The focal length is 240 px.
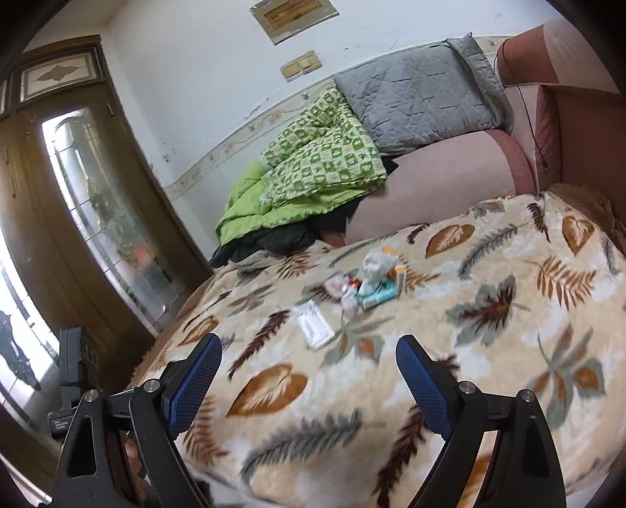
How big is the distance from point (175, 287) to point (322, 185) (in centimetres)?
101.7

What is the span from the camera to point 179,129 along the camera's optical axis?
3.479ft

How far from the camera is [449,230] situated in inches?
21.91

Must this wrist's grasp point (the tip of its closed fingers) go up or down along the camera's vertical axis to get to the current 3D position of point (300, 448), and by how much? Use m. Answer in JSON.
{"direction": "down", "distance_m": 0.214}

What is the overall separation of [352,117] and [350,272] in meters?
0.529

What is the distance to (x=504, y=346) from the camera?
24.5cm

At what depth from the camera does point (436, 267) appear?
1.551 feet

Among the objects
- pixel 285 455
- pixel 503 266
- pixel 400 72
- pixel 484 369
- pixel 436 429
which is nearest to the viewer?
pixel 436 429

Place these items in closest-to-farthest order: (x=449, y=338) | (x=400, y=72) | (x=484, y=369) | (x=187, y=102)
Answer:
(x=484, y=369), (x=449, y=338), (x=400, y=72), (x=187, y=102)

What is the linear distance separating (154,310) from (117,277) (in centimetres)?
27.2

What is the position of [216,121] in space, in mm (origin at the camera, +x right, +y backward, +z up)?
(-468, -991, 756)

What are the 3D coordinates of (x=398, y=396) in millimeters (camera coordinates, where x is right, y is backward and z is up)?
(122, -280, -172)

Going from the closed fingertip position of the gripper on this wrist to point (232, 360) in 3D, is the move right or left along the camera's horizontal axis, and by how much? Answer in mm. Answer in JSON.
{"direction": "left", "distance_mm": 176}

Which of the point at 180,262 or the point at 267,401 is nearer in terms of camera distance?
the point at 267,401

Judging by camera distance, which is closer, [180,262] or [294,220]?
[294,220]

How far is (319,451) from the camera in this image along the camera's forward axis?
255 mm

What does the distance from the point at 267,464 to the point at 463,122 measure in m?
1.033

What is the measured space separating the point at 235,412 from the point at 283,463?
14.5 centimetres

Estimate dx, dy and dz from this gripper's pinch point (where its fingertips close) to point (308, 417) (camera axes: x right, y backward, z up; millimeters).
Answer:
(-2, -183, -184)

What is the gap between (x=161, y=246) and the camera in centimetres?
118.6

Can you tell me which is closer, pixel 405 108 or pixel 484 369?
pixel 484 369

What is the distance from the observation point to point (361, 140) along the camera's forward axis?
0.654 metres

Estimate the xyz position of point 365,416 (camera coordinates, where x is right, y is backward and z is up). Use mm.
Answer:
(76, -276, -199)

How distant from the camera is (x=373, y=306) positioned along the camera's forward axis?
0.471 metres

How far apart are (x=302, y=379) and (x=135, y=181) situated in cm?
139.0

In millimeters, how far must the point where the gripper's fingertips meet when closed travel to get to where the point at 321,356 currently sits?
313

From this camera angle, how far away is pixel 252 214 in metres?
0.858
